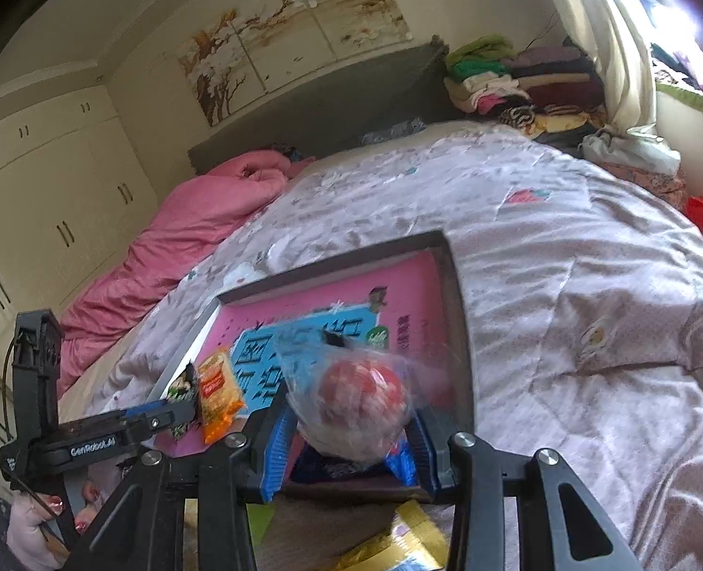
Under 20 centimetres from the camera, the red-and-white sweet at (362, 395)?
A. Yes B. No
A
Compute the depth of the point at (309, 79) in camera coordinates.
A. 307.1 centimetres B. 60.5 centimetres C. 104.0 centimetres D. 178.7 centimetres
D
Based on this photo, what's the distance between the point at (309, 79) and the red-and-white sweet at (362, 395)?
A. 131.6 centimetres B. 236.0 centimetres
B
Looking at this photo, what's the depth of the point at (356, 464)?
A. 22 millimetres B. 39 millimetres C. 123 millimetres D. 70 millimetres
C
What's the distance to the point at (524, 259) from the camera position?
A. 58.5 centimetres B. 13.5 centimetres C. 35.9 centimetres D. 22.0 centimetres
D
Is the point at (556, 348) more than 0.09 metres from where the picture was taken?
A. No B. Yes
B
